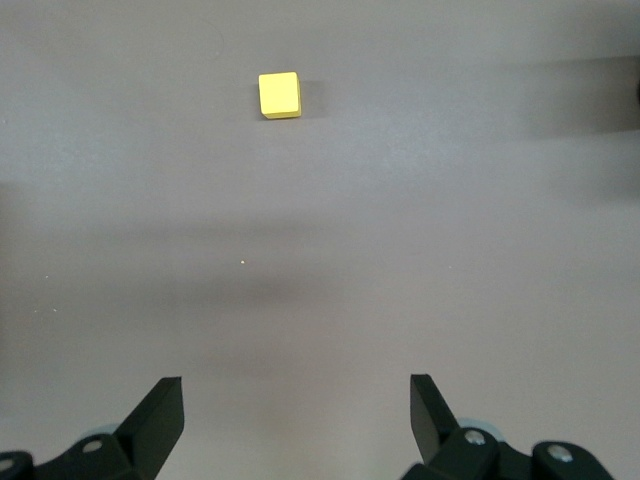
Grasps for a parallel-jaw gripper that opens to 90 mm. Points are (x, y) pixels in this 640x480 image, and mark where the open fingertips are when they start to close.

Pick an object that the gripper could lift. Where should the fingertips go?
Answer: [[257, 100], [307, 96]]

